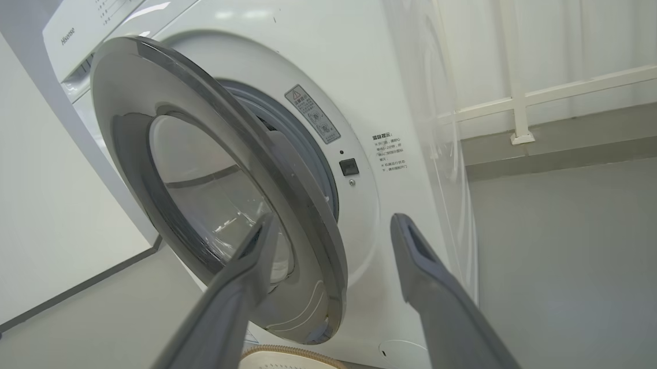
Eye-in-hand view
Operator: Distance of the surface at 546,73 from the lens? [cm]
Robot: 92.1
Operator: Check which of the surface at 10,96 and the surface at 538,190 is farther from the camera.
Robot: surface at 10,96
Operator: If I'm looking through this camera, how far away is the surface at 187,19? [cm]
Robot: 32.4
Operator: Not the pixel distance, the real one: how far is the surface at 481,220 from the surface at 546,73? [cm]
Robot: 54.9
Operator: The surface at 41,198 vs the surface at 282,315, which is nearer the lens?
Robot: surface at 282,315
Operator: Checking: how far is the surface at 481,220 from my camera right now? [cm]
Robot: 86.0
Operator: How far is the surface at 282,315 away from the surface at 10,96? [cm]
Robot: 168.5
